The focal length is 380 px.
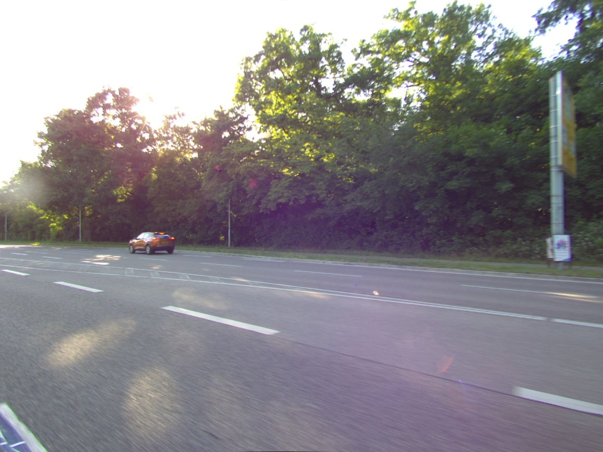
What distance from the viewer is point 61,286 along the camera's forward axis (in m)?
10.6

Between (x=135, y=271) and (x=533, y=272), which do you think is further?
(x=135, y=271)

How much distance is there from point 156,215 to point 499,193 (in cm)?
3526

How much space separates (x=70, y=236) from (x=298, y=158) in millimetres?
46756

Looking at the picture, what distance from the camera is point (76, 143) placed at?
4079 centimetres

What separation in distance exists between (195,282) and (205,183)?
21.0 metres

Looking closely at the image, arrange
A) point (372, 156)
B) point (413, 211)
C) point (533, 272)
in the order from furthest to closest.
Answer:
1. point (372, 156)
2. point (413, 211)
3. point (533, 272)

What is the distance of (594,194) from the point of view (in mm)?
16739

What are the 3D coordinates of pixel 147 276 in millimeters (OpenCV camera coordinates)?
(-5426, 1730, 13032)

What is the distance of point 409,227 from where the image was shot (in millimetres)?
20956

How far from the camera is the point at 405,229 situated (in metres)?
21.7

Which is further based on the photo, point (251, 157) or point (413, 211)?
point (251, 157)

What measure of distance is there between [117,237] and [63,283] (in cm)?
4610

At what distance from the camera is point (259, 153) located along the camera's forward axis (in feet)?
91.5

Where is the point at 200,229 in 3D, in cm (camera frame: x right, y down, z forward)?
(-1079, 38, 3956)

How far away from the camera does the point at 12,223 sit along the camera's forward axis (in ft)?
228

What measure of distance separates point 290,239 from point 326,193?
18.0 feet

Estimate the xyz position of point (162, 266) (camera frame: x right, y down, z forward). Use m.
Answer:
(-6.58, 1.85, 17.52)

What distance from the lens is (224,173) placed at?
31.5 meters

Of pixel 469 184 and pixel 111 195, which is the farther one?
pixel 111 195

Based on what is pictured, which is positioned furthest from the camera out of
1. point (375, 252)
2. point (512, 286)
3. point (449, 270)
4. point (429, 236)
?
point (375, 252)

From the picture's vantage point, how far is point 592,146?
1870 centimetres

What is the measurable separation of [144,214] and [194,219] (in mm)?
12331
